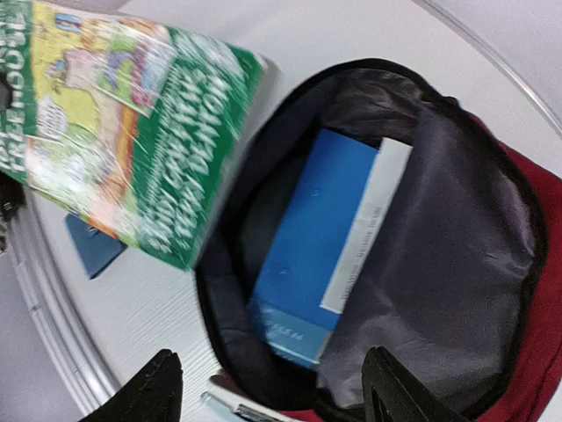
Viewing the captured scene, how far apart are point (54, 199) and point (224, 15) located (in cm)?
40.9

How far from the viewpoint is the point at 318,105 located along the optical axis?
30.1cm

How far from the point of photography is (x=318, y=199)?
0.311m

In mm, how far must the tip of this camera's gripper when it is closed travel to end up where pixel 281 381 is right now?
204

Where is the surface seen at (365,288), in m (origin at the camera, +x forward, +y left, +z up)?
(0.209, -0.066, -0.056)

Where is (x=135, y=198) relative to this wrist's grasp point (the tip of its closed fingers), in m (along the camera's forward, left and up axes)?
(0.068, 0.082, 0.059)

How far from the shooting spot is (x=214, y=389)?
0.950 ft

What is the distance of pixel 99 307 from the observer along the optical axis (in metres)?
0.357

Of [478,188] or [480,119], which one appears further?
[480,119]

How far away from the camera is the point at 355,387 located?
7.40 inches

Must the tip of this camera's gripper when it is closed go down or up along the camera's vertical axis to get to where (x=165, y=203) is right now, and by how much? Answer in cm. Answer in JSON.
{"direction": "up", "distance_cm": 5.6}

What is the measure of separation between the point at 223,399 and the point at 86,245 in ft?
0.887

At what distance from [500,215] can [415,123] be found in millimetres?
152

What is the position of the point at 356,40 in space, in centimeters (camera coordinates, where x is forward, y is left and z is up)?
(37.3, -11.7, 24.4)

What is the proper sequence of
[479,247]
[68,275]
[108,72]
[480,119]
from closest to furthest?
[108,72], [479,247], [480,119], [68,275]

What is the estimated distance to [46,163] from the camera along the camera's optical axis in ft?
0.513

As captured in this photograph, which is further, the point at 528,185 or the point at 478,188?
the point at 478,188

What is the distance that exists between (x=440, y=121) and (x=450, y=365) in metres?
0.188

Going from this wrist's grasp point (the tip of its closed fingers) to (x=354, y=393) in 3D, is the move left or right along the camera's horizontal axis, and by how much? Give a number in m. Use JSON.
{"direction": "right", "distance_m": 0.055}

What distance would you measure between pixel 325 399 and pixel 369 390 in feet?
0.502

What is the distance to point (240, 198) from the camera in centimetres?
30.8

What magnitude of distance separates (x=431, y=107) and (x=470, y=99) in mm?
178

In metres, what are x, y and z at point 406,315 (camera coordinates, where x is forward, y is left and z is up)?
(0.189, -0.092, -0.072)

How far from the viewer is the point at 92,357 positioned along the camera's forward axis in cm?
33.8

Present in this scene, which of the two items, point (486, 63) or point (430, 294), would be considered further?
point (486, 63)

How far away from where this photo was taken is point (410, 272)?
197 millimetres

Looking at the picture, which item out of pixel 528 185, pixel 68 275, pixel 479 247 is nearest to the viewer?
pixel 528 185
